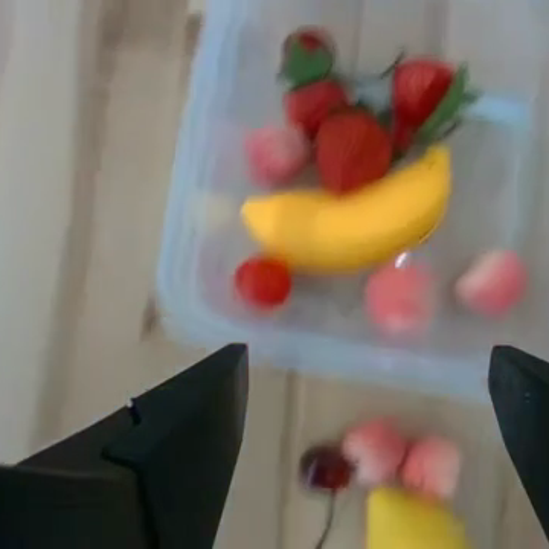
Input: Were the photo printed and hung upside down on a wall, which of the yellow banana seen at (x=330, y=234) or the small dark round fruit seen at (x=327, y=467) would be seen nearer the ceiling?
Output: The small dark round fruit
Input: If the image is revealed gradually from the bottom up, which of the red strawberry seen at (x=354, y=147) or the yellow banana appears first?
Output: The yellow banana
